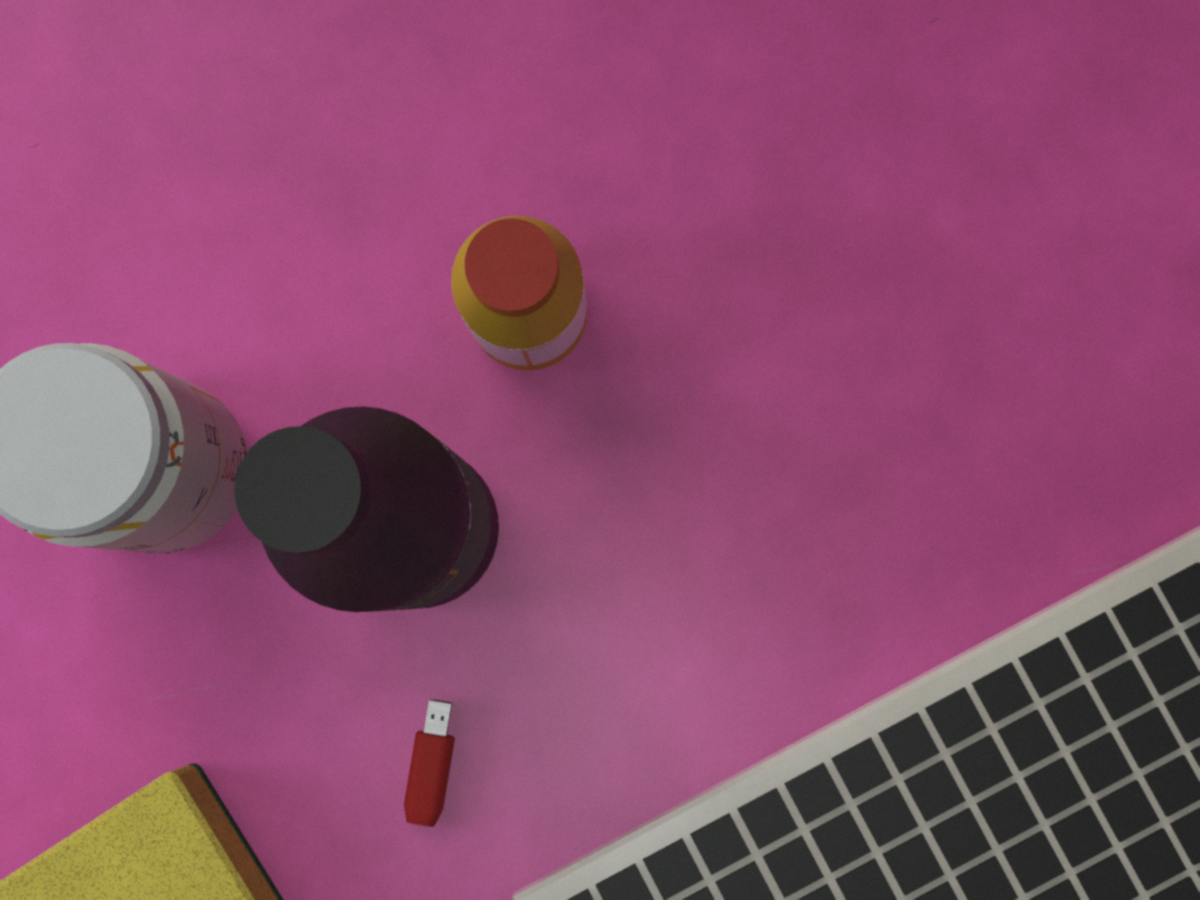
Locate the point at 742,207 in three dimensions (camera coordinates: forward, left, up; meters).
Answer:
(0.645, -0.053, 0.091)

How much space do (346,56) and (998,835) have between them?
14.72 inches

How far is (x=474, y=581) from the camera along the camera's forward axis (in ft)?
2.04

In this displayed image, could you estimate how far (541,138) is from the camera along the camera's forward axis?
0.65 metres

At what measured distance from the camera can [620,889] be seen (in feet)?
2.00

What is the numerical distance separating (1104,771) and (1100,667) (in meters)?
0.04

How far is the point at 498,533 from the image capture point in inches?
25.04

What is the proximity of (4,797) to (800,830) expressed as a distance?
0.954ft

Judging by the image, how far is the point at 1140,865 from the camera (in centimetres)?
60.6

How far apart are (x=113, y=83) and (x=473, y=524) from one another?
0.25 m

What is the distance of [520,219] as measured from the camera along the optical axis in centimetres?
55.2

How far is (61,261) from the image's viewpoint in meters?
0.65

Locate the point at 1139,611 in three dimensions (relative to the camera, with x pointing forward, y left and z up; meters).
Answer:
(0.613, -0.192, -0.058)

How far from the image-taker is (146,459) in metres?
0.52

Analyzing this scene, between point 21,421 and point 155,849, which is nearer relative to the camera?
point 21,421

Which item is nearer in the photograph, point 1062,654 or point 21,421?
point 21,421
